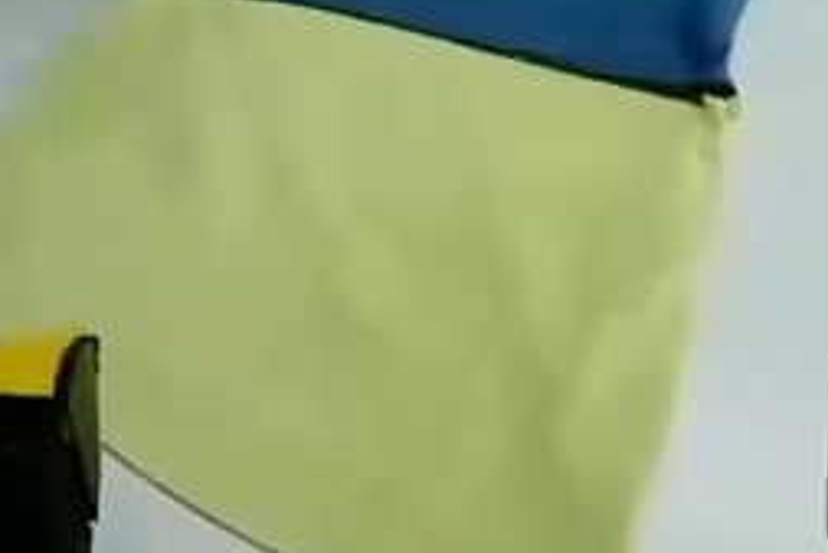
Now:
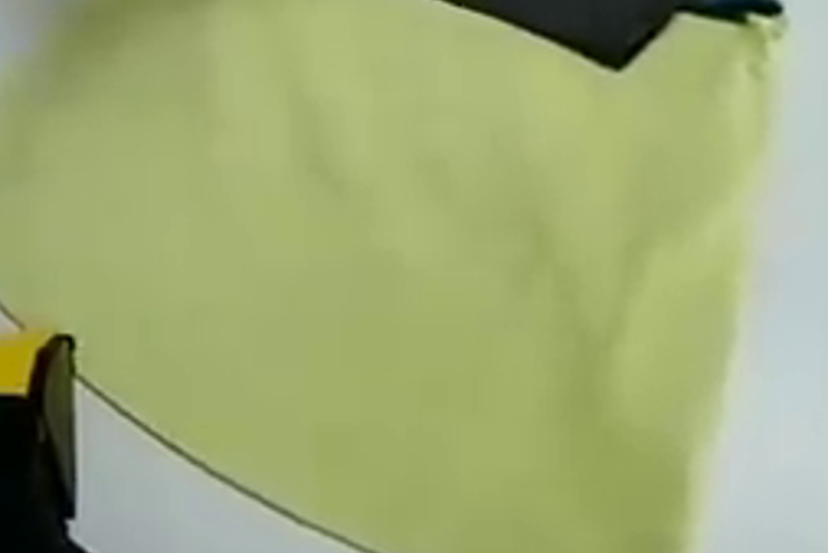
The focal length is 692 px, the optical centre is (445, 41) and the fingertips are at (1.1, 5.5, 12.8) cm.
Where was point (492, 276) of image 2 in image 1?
[454, 321]
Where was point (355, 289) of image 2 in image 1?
[324, 330]
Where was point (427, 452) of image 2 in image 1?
[385, 488]
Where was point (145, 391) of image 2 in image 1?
[124, 420]
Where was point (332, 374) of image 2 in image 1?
[299, 411]
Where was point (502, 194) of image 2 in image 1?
[467, 247]
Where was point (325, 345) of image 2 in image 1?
[294, 383]
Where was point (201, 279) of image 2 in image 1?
[179, 315]
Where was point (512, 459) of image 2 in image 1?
[464, 497]
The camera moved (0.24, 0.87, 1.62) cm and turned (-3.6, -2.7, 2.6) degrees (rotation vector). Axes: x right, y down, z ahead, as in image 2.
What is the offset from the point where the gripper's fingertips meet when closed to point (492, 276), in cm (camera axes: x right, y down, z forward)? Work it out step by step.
Match in image 1: (454, 321)
Lens distortion: small
Corrected for the turn = (454, 321) rotated by (3.6, 2.7, -2.6) degrees = (498, 271)
Parallax in x = 498 − 492 = 6 px, too small to triangulate
Depth ≈ 21.2 cm
Right of the camera ≈ 1.5 cm
Down from the camera ≈ 7.5 cm
From the fingertips = (right, down, depth) − fingertips = (1.5, 7.5, 21.2) − (1.1, 5.5, 12.8) = (0.4, 2.0, 8.4) cm
Would the fingertips close on that exact spot? no
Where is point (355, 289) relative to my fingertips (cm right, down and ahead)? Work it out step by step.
Match in image 1: (324, 330)
Lens distortion: too large to triangulate
Depth ≈ 21.5 cm
Right of the camera ≈ -3.0 cm
Down from the camera ≈ 8.1 cm
From the fingertips = (right, down, depth) − fingertips = (-3.0, 8.1, 21.5) − (1.1, 5.5, 12.8) = (-4.1, 2.6, 8.7) cm
Would the fingertips close on that exact spot? no
